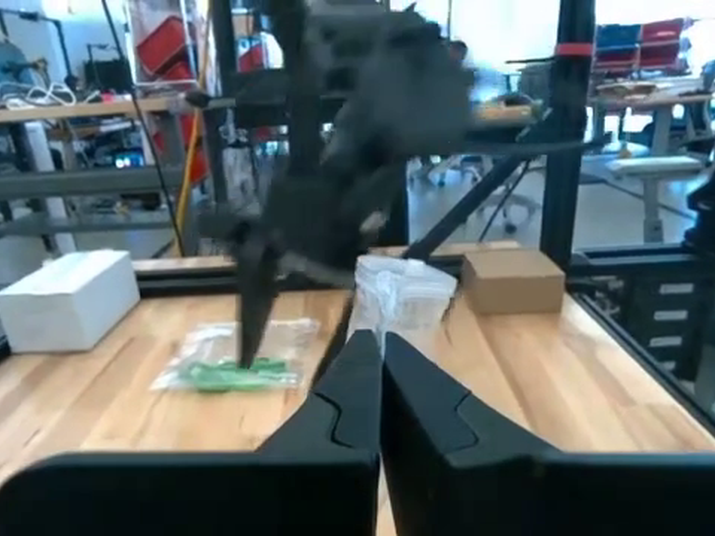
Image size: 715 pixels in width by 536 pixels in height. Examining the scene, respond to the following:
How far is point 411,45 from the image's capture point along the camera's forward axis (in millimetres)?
272

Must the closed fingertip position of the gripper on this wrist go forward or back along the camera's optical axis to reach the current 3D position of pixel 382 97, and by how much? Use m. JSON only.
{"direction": "forward", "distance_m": 0.161}

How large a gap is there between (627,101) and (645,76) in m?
0.664

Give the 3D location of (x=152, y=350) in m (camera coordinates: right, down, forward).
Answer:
(-0.251, 0.101, 0.576)

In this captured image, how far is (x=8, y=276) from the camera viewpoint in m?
2.772

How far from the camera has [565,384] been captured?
1.566 feet

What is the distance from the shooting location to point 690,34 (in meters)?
4.155

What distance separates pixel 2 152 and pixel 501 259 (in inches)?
124.74

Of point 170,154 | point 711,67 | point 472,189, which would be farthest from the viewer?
point 711,67

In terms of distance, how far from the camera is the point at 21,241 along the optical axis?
3183 millimetres

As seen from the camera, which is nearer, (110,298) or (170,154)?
(110,298)

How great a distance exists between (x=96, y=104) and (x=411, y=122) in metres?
2.212

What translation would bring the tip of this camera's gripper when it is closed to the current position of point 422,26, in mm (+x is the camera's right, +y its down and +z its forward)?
(31, -156, 164)

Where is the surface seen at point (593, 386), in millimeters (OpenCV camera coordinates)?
(227, 114, 473)

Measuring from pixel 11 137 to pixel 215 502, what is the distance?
341.2 centimetres

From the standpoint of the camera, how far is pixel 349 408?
69 millimetres

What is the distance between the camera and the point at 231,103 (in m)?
1.043

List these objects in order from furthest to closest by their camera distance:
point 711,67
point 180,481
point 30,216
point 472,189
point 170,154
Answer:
point 711,67, point 30,216, point 170,154, point 472,189, point 180,481

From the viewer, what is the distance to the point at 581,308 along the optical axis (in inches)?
24.65

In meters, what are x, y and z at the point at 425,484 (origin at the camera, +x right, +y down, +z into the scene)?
(0.009, 0.030, 0.067)

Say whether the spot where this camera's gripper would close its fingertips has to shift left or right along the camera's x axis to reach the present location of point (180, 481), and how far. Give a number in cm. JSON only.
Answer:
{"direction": "left", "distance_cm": 1.8}

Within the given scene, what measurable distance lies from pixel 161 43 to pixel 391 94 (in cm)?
374.6

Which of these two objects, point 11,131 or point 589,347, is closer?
point 589,347

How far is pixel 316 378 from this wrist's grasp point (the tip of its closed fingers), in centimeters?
41.4

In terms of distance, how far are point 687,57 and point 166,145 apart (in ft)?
14.332

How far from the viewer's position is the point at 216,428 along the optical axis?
439mm

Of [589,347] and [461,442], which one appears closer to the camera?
[461,442]
